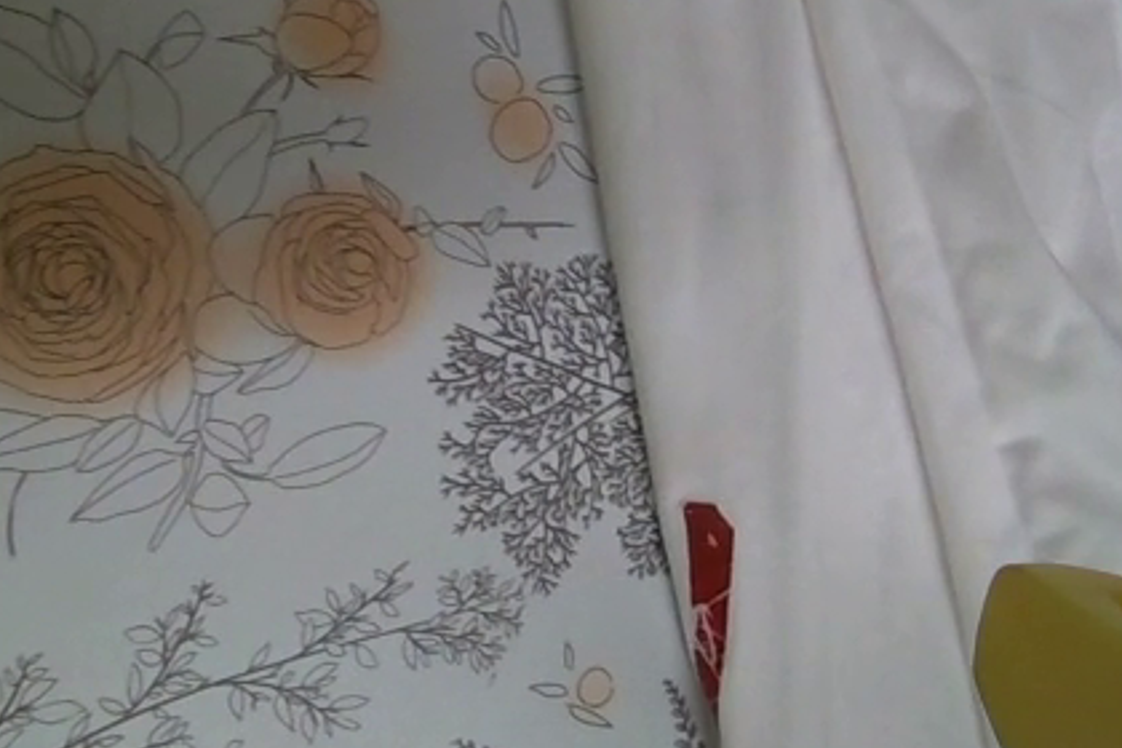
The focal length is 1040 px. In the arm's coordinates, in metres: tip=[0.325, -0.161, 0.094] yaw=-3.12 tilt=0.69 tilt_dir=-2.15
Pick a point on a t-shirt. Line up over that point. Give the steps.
T-shirt: at (917, 132)
Spot straight below the gripper: (251, 505)
Gap right in the image ≈ 0.147 m
Gap up in the image ≈ 0.071 m
Image right, in the arm's axes = (cos(yaw), sin(yaw)) = (cos(-3.12), sin(-3.12)) = (-1.000, -0.022)
Image up, in the arm's axes = (-sin(yaw), cos(yaw)) = (0.022, -1.000)
Move = gap right × image right + gap up × image up = 0.147 × (-1.000, -0.022) + 0.071 × (0.022, -1.000) = (-0.145, -0.074) m
New position = tip + move = (0.325, -0.161) + (-0.145, -0.074) = (0.180, -0.235) m
Length of the move = √((-0.145)² + (-0.074)²) = 0.163 m
Lined up already (within 0.02 m)? 0.163 ≥ 0.02, so no
